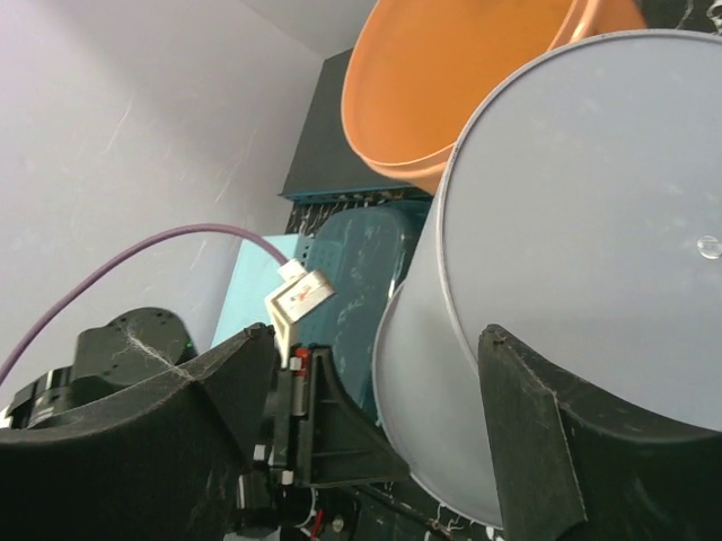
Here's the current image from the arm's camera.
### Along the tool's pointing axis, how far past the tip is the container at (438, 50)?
15.3 in.

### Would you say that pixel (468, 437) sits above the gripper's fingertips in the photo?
No.

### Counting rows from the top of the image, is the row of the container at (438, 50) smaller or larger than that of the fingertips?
Smaller.

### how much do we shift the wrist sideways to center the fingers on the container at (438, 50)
Right 2.0 in.

